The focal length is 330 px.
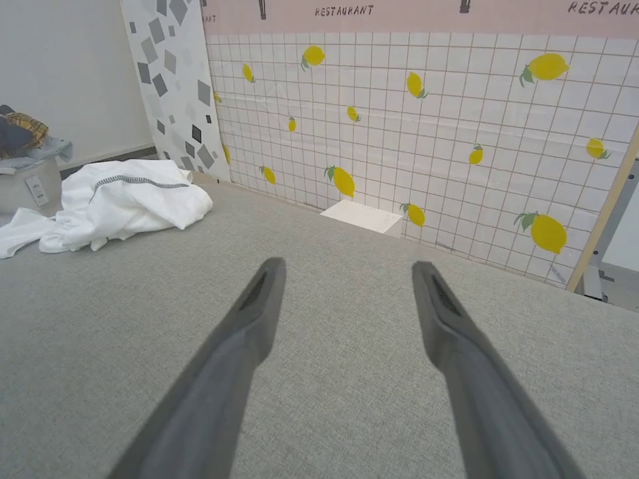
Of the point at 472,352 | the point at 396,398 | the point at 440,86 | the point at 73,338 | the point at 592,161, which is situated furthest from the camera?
the point at 440,86

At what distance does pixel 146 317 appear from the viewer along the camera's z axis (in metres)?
0.323

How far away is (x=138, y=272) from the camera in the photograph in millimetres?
388

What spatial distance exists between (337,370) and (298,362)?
0.107 feet

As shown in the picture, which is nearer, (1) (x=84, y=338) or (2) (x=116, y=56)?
(1) (x=84, y=338)

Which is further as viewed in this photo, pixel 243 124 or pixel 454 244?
pixel 243 124

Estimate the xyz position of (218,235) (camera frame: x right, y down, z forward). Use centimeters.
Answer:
(-13.8, -0.5, 45.8)

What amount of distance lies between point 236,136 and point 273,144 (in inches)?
7.72

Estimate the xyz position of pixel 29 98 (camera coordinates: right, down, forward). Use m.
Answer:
(-1.376, -0.669, 1.560)

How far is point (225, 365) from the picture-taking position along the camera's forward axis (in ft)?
0.241

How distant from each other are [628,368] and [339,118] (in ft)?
2.949

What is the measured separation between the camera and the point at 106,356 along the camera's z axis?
0.286m

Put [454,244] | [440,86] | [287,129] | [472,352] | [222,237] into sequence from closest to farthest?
[472,352], [222,237], [440,86], [454,244], [287,129]

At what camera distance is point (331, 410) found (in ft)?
0.761

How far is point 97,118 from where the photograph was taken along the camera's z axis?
1809 millimetres

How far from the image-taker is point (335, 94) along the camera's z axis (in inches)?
37.84

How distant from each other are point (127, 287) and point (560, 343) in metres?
0.433

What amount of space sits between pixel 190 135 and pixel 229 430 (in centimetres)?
159.9

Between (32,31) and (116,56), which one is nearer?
(32,31)

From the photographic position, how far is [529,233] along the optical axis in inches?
31.29

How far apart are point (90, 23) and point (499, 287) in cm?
214.1

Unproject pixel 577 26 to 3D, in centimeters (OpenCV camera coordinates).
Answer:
(49.5, -41.1, 58.3)

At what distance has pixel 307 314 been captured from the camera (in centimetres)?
31.3
